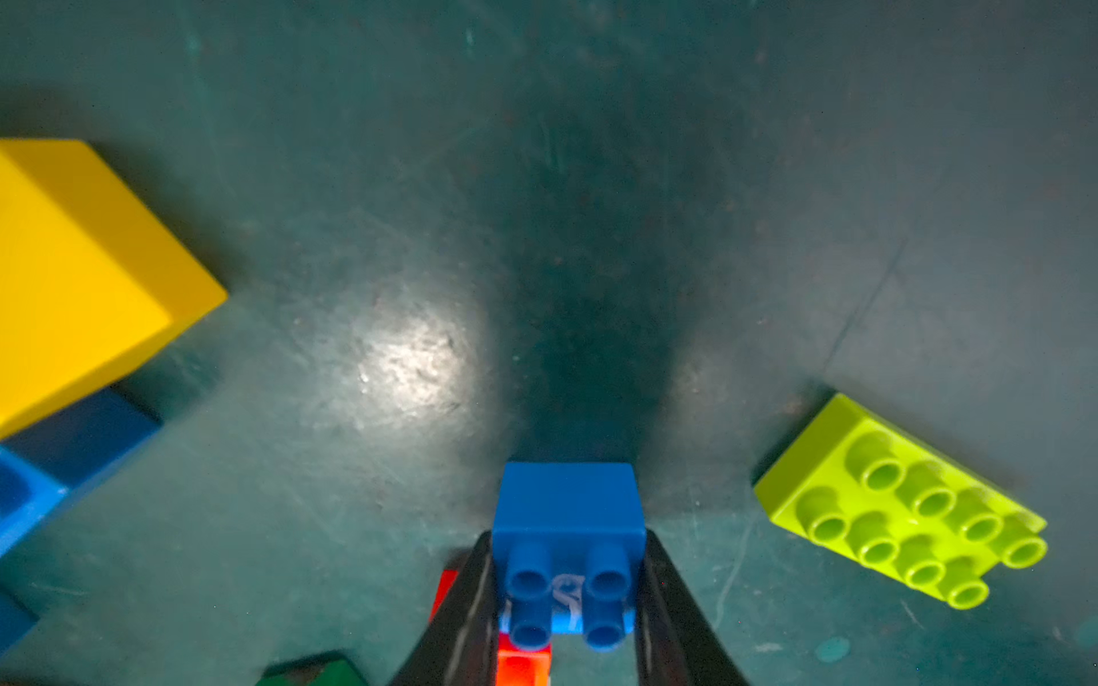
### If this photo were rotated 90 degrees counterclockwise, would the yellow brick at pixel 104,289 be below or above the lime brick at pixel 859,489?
below

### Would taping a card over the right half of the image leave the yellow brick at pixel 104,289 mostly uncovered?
yes

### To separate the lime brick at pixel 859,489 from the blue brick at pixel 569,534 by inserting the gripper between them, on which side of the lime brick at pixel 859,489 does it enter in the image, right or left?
left

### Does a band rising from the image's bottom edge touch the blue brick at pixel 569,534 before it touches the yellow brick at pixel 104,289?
yes

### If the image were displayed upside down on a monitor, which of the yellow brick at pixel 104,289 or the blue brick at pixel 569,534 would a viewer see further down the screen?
the yellow brick

